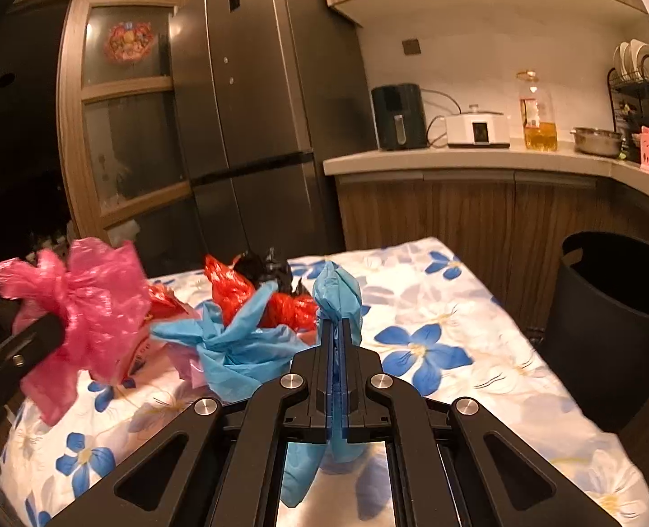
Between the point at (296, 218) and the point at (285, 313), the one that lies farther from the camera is the point at (296, 218).
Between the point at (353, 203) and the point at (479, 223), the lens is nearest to the point at (479, 223).
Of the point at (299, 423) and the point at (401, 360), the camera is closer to the point at (299, 423).
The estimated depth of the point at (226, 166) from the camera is 1020 mm.
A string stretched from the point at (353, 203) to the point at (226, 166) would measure 539 mm.
